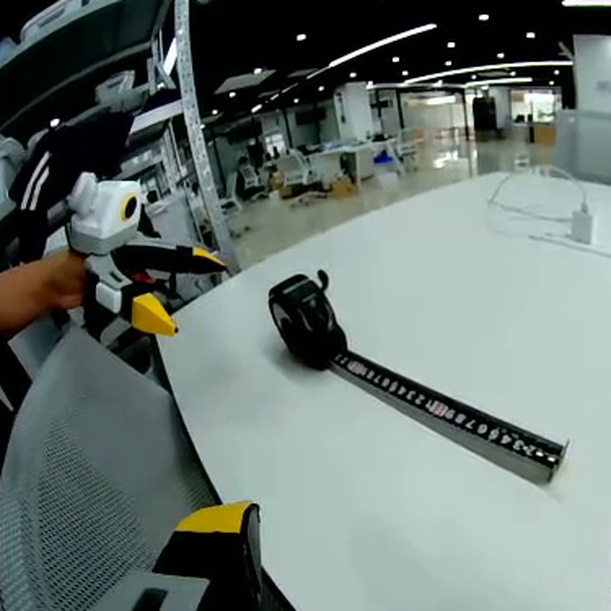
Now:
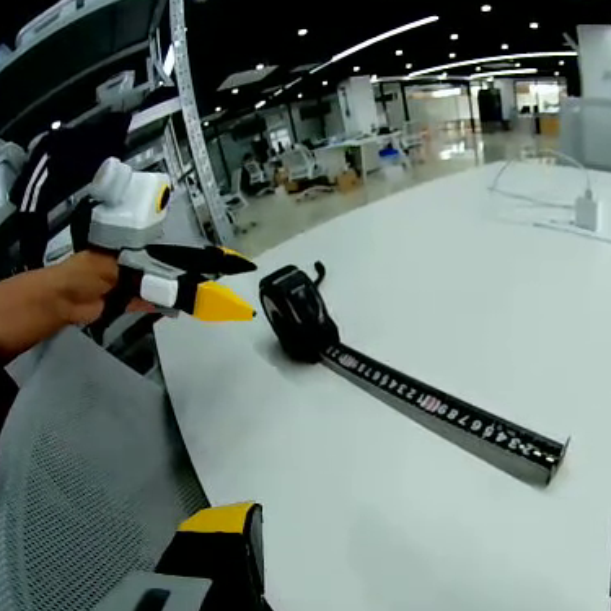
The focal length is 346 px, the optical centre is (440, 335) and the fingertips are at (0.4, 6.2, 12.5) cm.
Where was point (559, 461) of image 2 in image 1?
[560, 462]
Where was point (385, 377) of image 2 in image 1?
[394, 383]
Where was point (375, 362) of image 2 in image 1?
[384, 369]
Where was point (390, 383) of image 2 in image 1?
[399, 390]
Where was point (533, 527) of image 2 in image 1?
[533, 527]
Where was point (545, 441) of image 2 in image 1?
[546, 443]
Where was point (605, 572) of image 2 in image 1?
[607, 572]
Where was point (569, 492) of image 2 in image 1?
[569, 492]
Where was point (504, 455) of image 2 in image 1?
[509, 456]
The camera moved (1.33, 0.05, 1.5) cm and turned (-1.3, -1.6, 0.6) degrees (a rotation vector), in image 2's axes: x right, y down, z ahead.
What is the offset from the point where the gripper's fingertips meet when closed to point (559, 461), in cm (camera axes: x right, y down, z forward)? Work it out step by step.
In image 1: (560, 462)
Lens distortion: too large to triangulate
Estimated depth: about 19.7 cm
Right of the camera: about 7.4 cm
Down from the camera: about 7.9 cm
From the fingertips = (right, down, depth) - fingertips = (7.4, 7.9, 19.7) - (0.4, 6.2, 12.5) = (7.0, 1.7, 7.2) cm
Between the fingers? no
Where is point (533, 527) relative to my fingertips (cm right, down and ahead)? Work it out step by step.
In image 1: (533, 527)
Lens distortion: too large to triangulate
Estimated depth: about 17.6 cm
Right of the camera: about 5.5 cm
Down from the camera: about 11.2 cm
From the fingertips = (right, down, depth) - fingertips = (5.5, 11.2, 17.6) - (0.4, 6.2, 12.5) = (5.1, 5.0, 5.1) cm
Between the fingers? no
